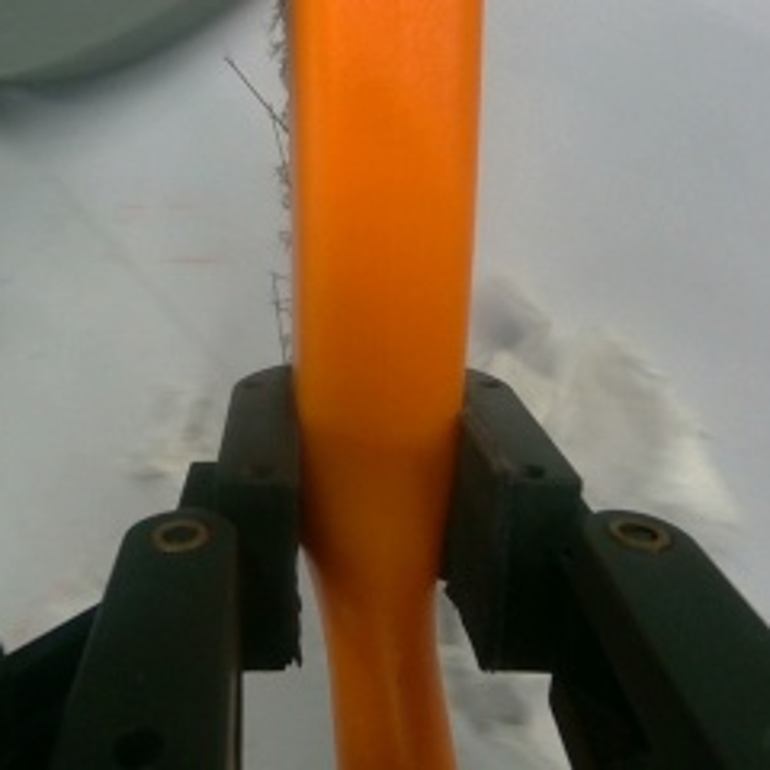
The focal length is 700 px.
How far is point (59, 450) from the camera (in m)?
0.250
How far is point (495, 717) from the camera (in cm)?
18.8
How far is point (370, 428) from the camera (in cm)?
8.8
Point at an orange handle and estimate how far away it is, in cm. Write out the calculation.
Position in the image: (386, 306)
Opposite edges: (293, 385), (463, 385)
Size in the image = 463 - 293 = 170 px
Physical size ≈ 2.2 cm
Depth = focal length * physical size / size in the image = 700 * 2.2 / 170 = 9.1 cm
